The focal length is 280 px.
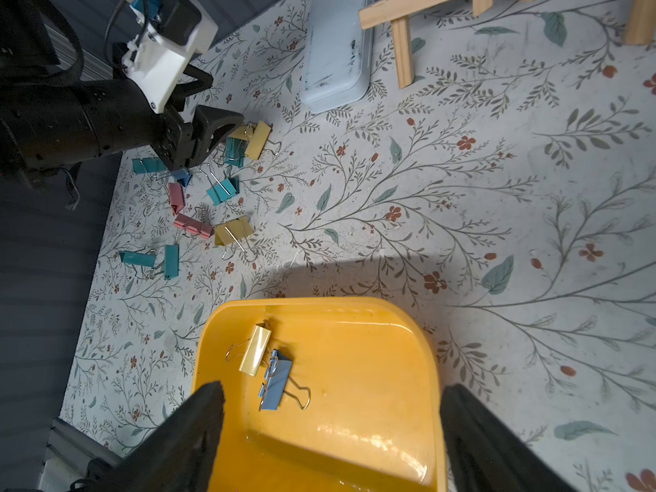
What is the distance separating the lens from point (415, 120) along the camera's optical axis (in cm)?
29.2

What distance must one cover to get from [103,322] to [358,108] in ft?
2.029

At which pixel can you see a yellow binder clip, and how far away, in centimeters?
(255, 349), 31.3 centimeters

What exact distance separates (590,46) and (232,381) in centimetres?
44.9

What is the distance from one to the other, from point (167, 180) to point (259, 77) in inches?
10.43

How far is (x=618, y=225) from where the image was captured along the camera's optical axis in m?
0.191

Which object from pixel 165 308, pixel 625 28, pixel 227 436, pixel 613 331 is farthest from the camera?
pixel 165 308

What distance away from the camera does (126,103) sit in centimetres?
24.7

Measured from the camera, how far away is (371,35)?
0.338 meters

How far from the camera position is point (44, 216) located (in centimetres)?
59.4

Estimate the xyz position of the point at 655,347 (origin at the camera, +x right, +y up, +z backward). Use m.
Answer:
(0.207, -0.060, -0.170)

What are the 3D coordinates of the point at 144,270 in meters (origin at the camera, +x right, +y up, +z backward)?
(-0.344, -0.043, -0.528)

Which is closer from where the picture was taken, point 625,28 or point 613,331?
point 613,331

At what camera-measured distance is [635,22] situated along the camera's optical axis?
188mm

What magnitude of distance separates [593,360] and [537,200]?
4.44 inches

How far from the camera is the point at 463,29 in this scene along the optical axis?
28.3 centimetres

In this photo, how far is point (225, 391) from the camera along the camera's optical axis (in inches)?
12.08

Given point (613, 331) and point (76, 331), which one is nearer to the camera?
point (613, 331)
